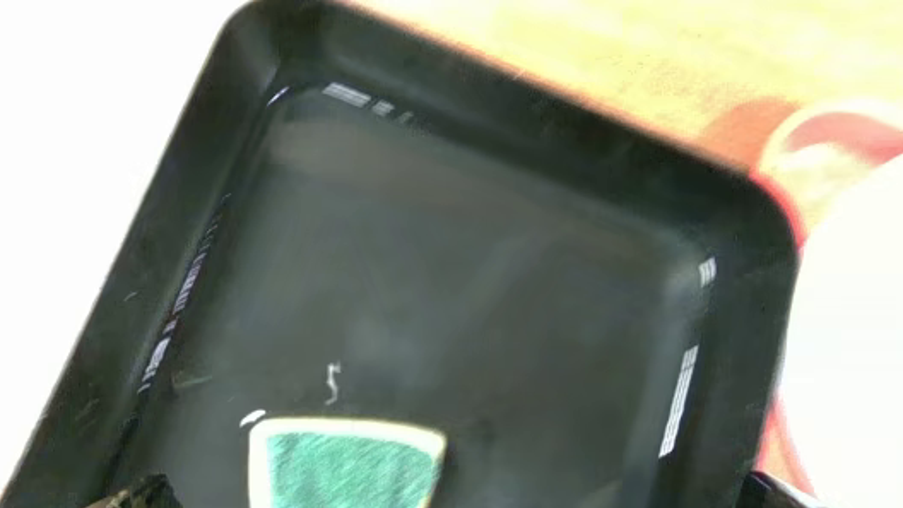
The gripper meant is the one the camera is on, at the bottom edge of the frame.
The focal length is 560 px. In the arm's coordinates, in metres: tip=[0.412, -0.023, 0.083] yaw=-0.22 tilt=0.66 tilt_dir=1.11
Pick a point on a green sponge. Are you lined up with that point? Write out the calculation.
Green sponge: pixel (342, 471)
Going straight down, the gripper lands at: (414, 467)
Error right in the image ≈ -0.019 m
Error up in the image ≈ 0.000 m
Image right, in the arm's axes = (cos(yaw), sin(yaw)) = (cos(-0.22), sin(-0.22)) = (0.976, -0.218)
Image up, in the arm's axes = (-sin(yaw), cos(yaw)) = (0.218, 0.976)
Move = error right × image right + error up × image up = -0.019 × (0.976, -0.218) + 0.000 × (0.218, 0.976) = (-0.019, 0.004) m
Goal = tip + move = (0.412, -0.023) + (-0.019, 0.004) = (0.393, -0.019) m
Distance to move = √((-0.019)² + 0.004²) = 0.019 m
Lined up (within 0.02 m)? 0.019 < 0.02, so yes
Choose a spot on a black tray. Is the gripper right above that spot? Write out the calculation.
Black tray: pixel (411, 224)
Going straight down, the gripper lands at: (414, 467)
Error right in the image ≈ 0.000 m
Error up in the image ≈ 0.080 m
Image right, in the arm's axes = (cos(yaw), sin(yaw)) = (cos(-0.22), sin(-0.22)) = (0.976, -0.218)
Image up, in the arm's axes = (-sin(yaw), cos(yaw)) = (0.218, 0.976)
Move = error right × image right + error up × image up = 0.000 × (0.976, -0.218) + 0.080 × (0.218, 0.976) = (0.017, 0.078) m
Goal = tip + move = (0.412, -0.023) + (0.017, 0.078) = (0.429, 0.055) m
Distance to move = √(0.017² + 0.078²) = 0.080 m
Lined up (within 0.02 m)? 0.080 ≥ 0.02, so no
